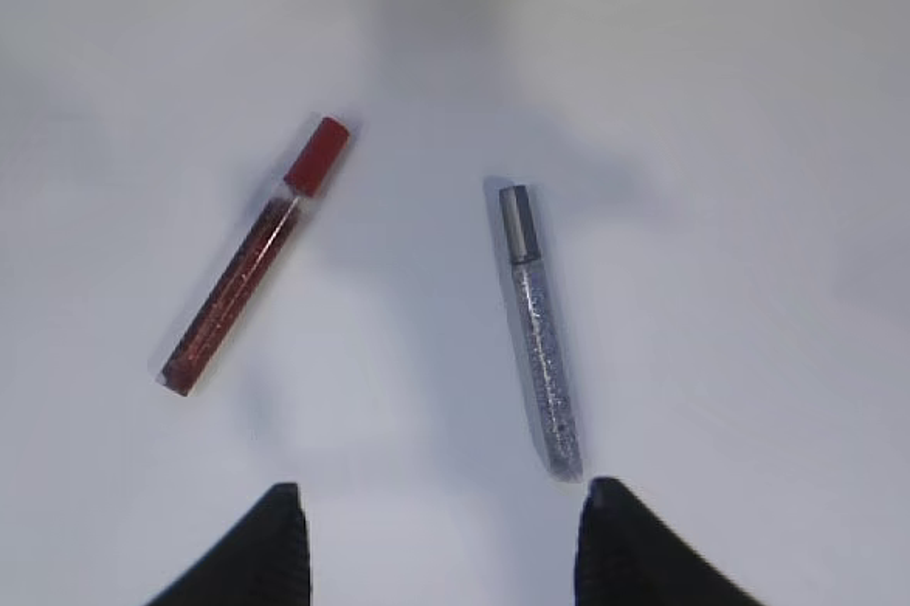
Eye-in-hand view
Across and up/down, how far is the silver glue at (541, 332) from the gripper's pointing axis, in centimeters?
right: 4.6 centimeters, then down: 5.7 centimeters
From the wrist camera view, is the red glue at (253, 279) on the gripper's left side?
yes
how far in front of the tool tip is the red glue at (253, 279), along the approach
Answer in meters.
around 0.200 meters
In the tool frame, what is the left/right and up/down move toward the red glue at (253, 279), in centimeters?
left: 7.4 centimeters, then down: 3.4 centimeters
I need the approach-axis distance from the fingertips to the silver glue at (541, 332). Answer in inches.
around 7.7 inches
